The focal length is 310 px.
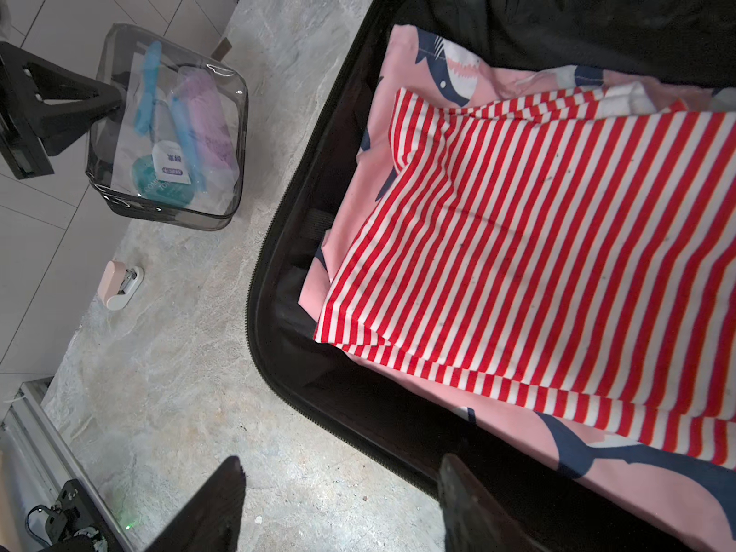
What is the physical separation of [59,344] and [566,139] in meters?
0.748

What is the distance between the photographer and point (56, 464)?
39.3 cm

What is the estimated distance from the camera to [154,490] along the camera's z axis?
1.107 feet

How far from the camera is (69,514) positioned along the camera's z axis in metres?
0.350

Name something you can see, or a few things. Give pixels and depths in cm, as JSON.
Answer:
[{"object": "striped shirt", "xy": [554, 239], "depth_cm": 21.5}, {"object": "pink shark cloth", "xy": [405, 62], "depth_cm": 25.1}]

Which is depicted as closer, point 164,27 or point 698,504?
point 698,504

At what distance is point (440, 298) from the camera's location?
21.4cm

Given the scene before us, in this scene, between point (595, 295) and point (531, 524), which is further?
point (595, 295)

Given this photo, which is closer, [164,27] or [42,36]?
[42,36]

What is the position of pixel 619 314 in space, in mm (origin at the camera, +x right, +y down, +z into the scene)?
(142, 21, 192)

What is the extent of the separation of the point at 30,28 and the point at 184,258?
33.5 centimetres

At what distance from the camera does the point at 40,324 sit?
0.456m

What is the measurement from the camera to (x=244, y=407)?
0.332m

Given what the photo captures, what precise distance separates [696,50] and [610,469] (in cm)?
25.3

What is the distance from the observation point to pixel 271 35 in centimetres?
48.6

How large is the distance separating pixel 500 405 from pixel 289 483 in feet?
0.730

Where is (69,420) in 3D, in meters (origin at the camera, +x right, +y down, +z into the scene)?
(-0.455, 0.205, 0.410)

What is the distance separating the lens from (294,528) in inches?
11.12
